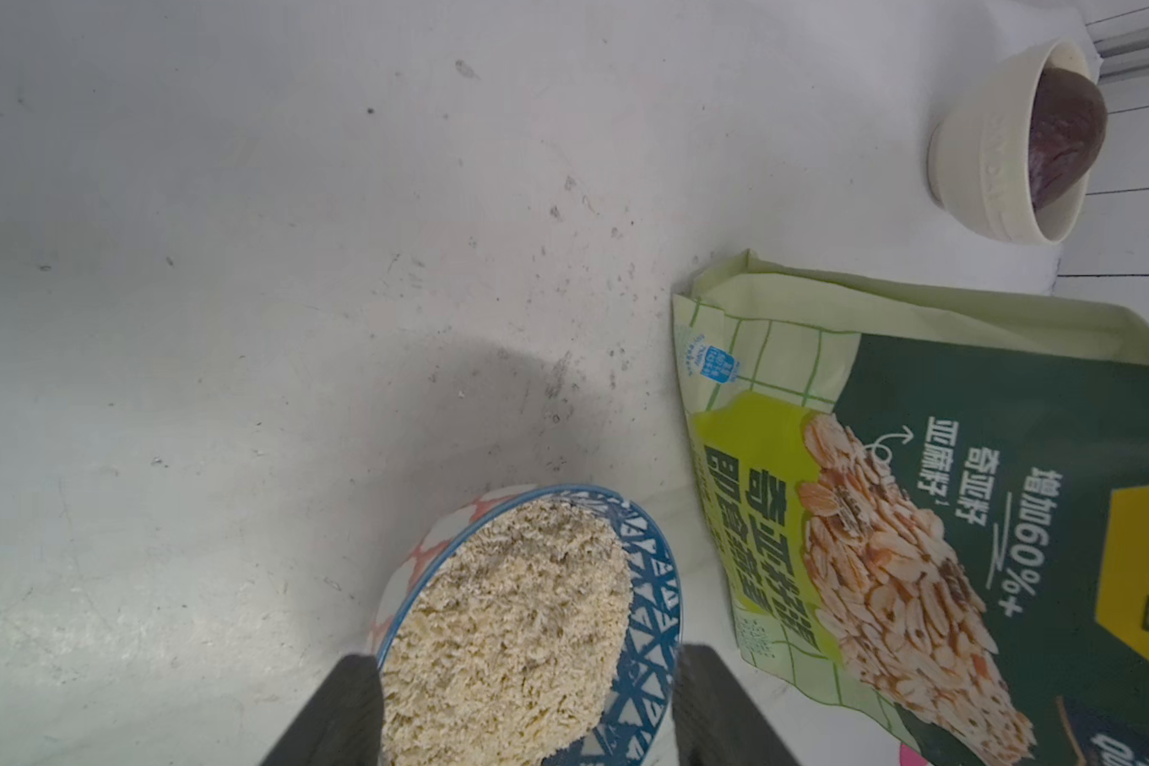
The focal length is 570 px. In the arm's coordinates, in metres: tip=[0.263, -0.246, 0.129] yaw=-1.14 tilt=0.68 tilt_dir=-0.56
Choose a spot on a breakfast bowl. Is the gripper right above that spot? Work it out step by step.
Breakfast bowl: at (645, 632)
Going straight down, the gripper lands at: (315, 481)
Offset right in the picture ≈ 0.104 m
Offset up in the picture ≈ -0.061 m
Picture right, in the arm's axes = (cos(yaw), sin(yaw)) = (cos(-1.14), sin(-1.14)) = (0.418, -0.909)
Picture up, in the arm's axes = (-sin(yaw), cos(yaw)) = (0.909, 0.418)
Move = offset right × picture right + offset up × picture up = 0.104 × (0.418, -0.909) + (-0.061) × (0.909, 0.418) = (-0.012, -0.120) m
Goal = tip + move = (0.263, -0.246) + (-0.012, -0.120) = (0.251, -0.366) m
Distance to move = √((-0.012)² + (-0.120)²) = 0.121 m
Lined up (within 0.02 m)? 0.121 ≥ 0.02, so no
